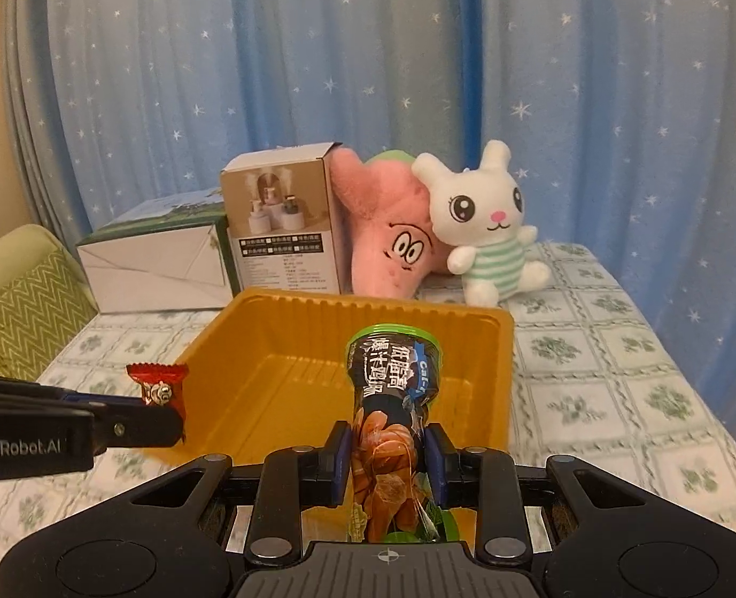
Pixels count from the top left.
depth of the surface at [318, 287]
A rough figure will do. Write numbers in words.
Fifty centimetres
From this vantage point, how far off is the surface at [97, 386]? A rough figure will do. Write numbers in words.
Thirty-nine centimetres
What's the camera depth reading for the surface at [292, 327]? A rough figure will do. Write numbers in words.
Thirty-nine centimetres
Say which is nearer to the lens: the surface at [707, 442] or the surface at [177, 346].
The surface at [707, 442]
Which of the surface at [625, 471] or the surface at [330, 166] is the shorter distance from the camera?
The surface at [625, 471]
